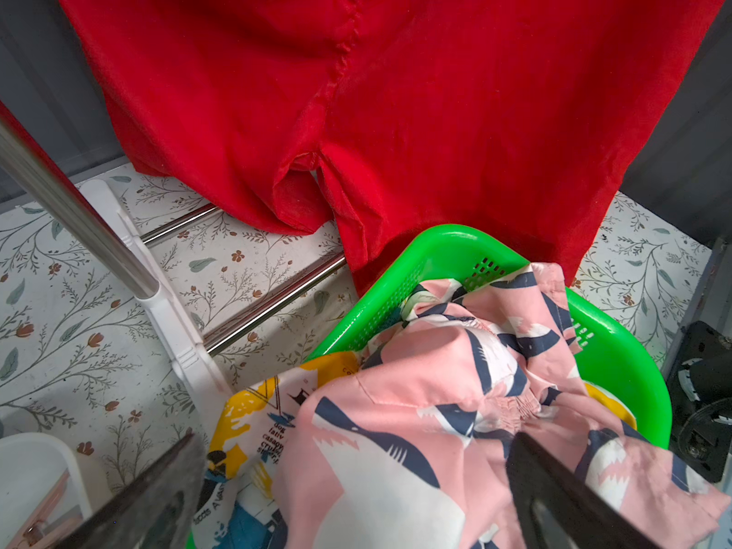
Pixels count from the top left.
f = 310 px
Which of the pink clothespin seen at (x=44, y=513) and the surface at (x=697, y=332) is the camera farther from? The surface at (x=697, y=332), I'd say.
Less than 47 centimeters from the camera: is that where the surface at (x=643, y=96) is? yes
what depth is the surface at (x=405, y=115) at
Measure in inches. Depth: 11.6 inches.
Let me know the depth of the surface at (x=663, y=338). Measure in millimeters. I'd say 426 millimeters.
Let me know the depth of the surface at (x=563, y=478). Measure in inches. I'd say 3.0 inches.
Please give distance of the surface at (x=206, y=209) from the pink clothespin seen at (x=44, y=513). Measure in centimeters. roughly 31.9 centimeters
